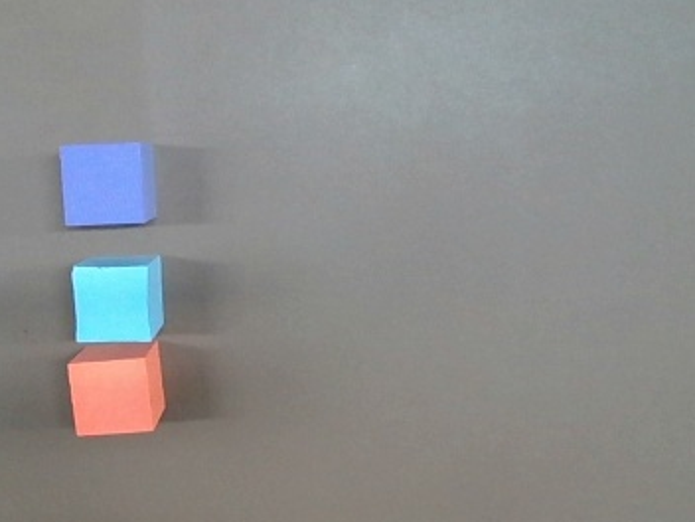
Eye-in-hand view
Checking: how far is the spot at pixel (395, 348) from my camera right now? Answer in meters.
0.655 m
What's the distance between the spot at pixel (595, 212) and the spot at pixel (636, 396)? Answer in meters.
0.165 m
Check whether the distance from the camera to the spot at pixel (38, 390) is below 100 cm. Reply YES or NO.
YES
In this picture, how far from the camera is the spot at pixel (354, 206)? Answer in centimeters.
63.5 cm
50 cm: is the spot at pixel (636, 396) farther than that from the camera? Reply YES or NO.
YES
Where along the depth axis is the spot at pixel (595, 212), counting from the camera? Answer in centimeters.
64.9 cm
